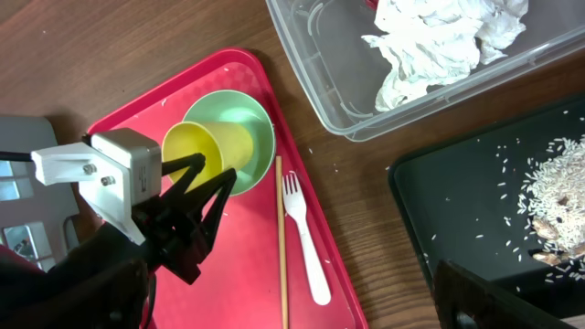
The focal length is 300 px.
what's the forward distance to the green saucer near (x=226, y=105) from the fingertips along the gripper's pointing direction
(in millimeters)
267
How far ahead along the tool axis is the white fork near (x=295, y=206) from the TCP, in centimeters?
22.8
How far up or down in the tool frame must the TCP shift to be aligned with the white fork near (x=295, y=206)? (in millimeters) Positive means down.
+121
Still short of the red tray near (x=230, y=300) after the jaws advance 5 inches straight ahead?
yes
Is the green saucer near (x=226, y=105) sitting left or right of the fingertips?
left
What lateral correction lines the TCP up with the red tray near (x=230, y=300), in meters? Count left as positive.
+0.078
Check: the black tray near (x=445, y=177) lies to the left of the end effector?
no
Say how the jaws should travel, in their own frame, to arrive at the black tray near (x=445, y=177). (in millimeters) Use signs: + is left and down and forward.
[-168, +76, +215]
